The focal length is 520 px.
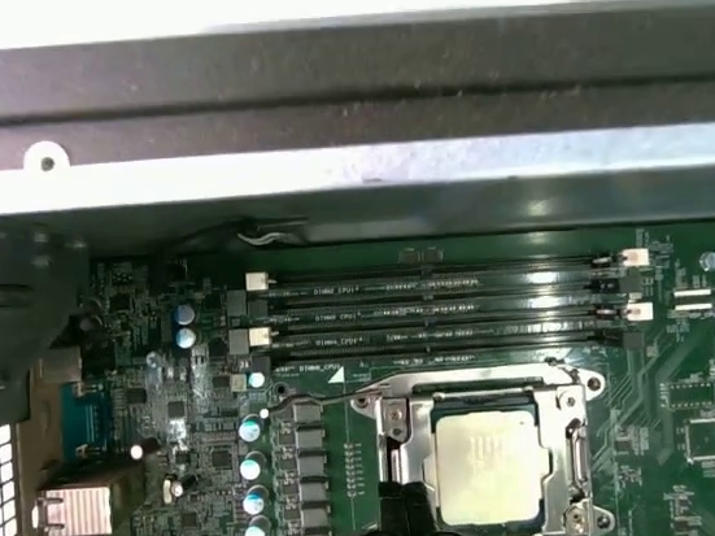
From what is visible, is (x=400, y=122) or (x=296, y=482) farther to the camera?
(x=296, y=482)

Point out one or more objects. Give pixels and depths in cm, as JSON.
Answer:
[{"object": "cpu cover", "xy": [404, 454], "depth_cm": 19.7}]

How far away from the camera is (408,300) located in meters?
0.206

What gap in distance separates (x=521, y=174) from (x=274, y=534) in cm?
19.2

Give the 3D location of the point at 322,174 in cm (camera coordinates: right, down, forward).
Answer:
(-0.4, -1.1, 5.9)

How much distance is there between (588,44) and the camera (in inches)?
2.31

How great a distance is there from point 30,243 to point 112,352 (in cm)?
8.0

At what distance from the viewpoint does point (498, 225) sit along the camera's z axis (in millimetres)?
201

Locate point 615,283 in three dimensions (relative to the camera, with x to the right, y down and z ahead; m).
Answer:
(0.099, 0.006, 0.196)

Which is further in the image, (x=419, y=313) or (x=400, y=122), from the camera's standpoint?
(x=419, y=313)

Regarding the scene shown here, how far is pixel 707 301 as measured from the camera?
0.681 feet

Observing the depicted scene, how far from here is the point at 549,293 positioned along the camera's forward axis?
8.10 inches

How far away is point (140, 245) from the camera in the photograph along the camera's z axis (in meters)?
0.188

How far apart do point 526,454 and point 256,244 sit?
0.430 ft

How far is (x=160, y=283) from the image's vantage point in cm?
20.8

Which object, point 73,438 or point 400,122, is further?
point 73,438

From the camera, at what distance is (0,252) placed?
0.127 metres

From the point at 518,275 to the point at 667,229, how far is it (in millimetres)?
65
